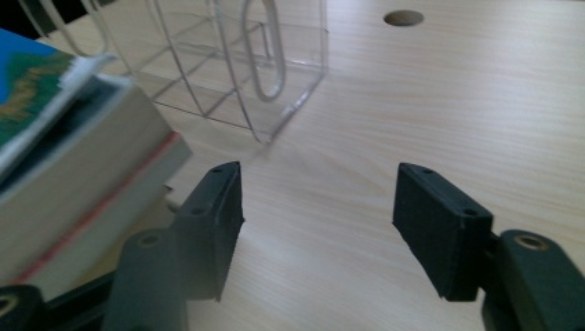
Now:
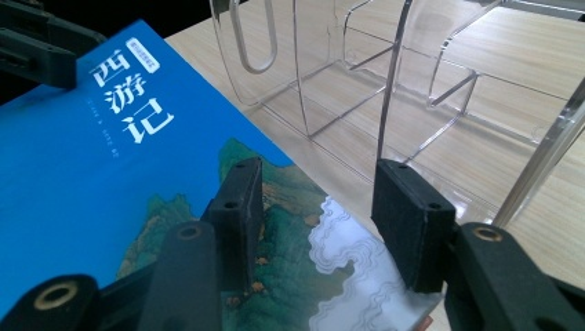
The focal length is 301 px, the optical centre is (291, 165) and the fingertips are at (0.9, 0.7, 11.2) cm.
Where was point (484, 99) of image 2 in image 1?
[286, 47]
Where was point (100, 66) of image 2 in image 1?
out of view
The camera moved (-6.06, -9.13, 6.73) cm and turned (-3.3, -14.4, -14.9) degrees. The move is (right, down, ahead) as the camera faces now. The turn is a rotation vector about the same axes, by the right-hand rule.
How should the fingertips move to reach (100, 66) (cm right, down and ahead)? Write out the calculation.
Same point in image 1: out of view, so can't triangulate
Depth ≈ 19.1 cm
Right of the camera ≈ -12.3 cm
Down from the camera ≈ -6.3 cm
From the fingertips = (right, down, depth) − fingertips = (-12.3, -6.3, 19.1) − (0.9, 0.7, 11.2) = (-13.2, -7.0, 7.9) cm
Would the fingertips close on that exact spot? no
